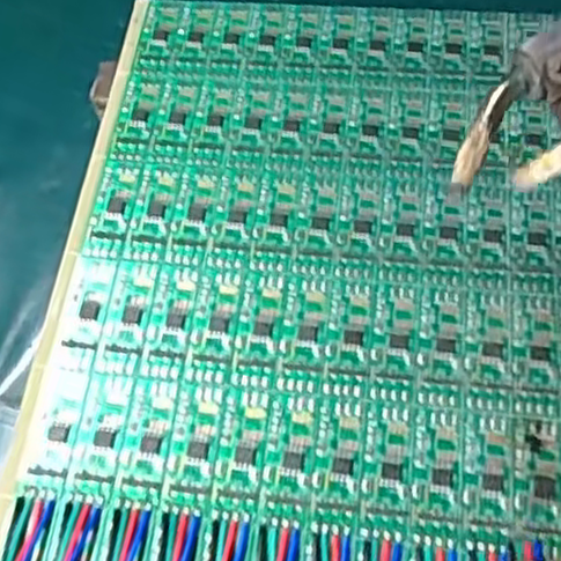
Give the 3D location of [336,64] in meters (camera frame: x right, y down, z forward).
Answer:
(0.018, -0.069, 0.256)

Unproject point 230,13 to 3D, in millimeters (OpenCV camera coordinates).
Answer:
(-17, -90, 267)

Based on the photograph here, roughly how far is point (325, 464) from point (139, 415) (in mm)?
49

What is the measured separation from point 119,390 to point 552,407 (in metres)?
0.11

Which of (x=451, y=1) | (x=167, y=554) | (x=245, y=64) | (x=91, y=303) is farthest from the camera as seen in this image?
(x=451, y=1)

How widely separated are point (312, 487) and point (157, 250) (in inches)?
3.04

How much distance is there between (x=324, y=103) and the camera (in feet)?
0.82

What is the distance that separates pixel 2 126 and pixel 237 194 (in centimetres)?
12.6

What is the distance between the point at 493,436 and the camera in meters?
0.21

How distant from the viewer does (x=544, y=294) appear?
22.1 centimetres

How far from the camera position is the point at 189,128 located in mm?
251

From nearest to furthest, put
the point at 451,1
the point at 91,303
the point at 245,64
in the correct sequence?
the point at 91,303 → the point at 245,64 → the point at 451,1

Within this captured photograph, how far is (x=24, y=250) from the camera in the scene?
0.946 ft

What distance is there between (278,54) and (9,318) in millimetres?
124

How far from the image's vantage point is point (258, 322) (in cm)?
22.5

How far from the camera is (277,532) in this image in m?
0.20

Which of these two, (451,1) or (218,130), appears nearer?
(218,130)

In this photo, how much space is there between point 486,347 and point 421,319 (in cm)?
1.8

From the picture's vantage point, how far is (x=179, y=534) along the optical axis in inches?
8.11

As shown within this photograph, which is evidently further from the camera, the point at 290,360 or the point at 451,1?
the point at 451,1

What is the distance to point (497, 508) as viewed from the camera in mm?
202

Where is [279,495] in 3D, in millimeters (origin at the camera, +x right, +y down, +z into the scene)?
(0, 51, 207)

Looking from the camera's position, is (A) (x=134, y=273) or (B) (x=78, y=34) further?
(B) (x=78, y=34)
